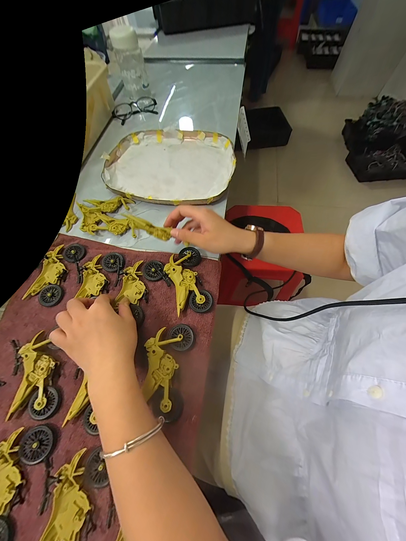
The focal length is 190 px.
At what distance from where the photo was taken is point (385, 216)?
242 millimetres

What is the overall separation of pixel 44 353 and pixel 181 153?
480mm

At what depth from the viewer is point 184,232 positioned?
0.29 meters

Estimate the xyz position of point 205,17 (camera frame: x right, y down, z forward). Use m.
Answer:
(0.008, -0.921, 0.686)

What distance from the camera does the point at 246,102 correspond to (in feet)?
5.48

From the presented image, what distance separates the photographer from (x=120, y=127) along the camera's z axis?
1.741 ft

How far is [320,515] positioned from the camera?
0.18 m

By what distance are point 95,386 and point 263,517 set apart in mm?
362

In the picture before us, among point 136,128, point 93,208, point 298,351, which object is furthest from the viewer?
point 136,128

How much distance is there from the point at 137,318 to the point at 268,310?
320 millimetres

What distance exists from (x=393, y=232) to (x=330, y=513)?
0.29 metres

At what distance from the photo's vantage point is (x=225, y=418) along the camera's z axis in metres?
0.36

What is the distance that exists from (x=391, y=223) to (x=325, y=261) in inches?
3.98

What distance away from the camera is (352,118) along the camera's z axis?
1.68 metres

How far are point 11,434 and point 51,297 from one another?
178mm

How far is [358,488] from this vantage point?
14.3 centimetres

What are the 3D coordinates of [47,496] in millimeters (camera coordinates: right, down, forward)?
(-169, 246, 206)

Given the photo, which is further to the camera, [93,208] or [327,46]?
[327,46]

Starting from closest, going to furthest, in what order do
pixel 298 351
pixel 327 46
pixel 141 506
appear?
1. pixel 141 506
2. pixel 298 351
3. pixel 327 46

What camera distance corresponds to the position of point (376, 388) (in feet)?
0.54

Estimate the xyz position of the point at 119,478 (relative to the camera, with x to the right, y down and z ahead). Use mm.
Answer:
(-72, 179, 162)

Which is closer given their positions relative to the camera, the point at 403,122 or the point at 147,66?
the point at 147,66

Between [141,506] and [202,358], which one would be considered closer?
[141,506]
